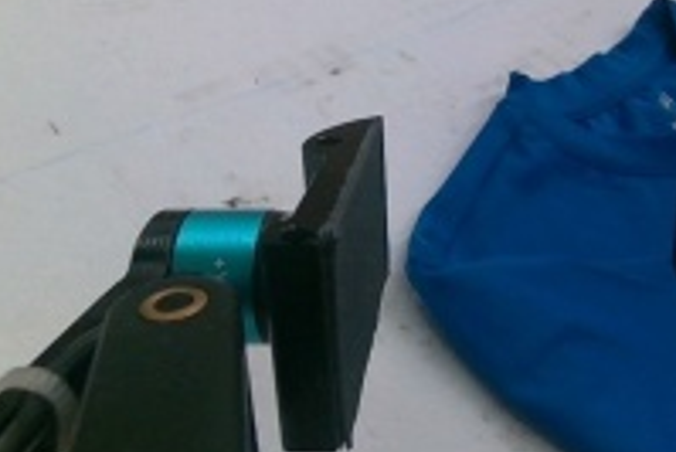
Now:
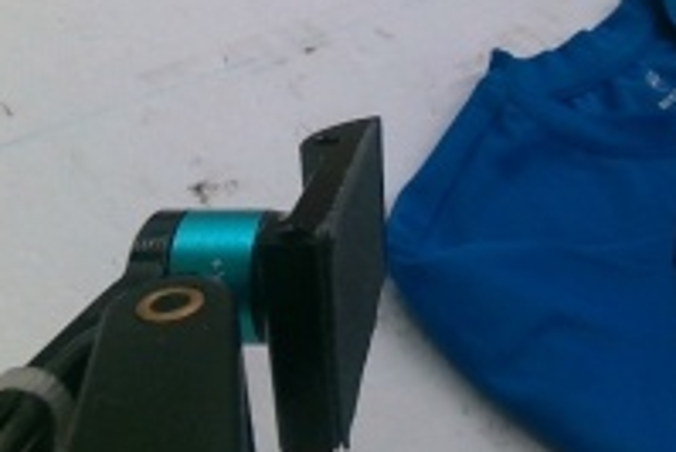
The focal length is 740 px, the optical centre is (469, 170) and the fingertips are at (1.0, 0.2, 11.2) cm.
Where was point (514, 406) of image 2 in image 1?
[533, 413]
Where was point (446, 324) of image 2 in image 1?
[467, 334]
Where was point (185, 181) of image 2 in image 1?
[220, 196]
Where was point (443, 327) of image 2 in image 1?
[464, 338]
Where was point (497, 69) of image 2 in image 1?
[515, 91]
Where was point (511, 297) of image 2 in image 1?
[528, 309]
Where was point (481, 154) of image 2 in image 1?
[500, 172]
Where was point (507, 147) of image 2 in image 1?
[525, 166]
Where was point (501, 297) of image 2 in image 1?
[519, 309]
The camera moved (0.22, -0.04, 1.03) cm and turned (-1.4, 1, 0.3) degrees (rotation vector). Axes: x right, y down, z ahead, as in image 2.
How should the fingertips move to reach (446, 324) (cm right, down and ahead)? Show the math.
Match in image 1: (467, 334)
Lens distortion: small
Without the rotation = (467, 334) rotated by (1.4, -1, -0.3) degrees = (455, 315)
Shift in x = 455 - 446 = 9 px, too small to triangulate
Estimated depth ≈ 18.8 cm
Right of the camera = (x - centre x) × depth / focal length = (446 - 469) × 18.8 / 740 = -0.6 cm
Down from the camera = (y - centre y) × depth / focal length = (324 - 170) × 18.8 / 740 = 3.9 cm
From the fingertips = (right, down, depth) - fingertips = (-0.6, 3.9, 18.8) - (1.0, 0.2, 11.2) = (-1.6, 3.7, 7.6) cm
Would closing now pinch that exact spot? no
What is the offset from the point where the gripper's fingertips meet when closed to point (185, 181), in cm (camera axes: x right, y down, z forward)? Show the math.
Match in image 1: (220, 196)
Lens distortion: small
Without the rotation = (220, 196) rotated by (1.4, -1, -0.3) degrees = (206, 179)
Shift in x = 206 - 185 = 21 px
Pixels from centre = 206 - 469 = -263 px
Depth = (focal length × move right - pixels from centre × move ahead) / shift = (740 × 0.22 - (-263) × 1.03) / 21 = (162.8 - (-270.89)) / 21 = 433.69 / 21 = 20.7 cm
Right of the camera = (x - centre x) × depth / focal length = (185 - 469) × 20.7 / 740 = -7.9 cm
Down from the camera = (y - centre y) × depth / focal length = (181 - 170) × 20.7 / 740 = 0.3 cm
From the fingertips = (right, down, depth) - fingertips = (-7.9, 0.3, 20.7) - (1.0, 0.2, 11.2) = (-8.9, 0.1, 9.5) cm
Would closing now pinch that exact spot? no
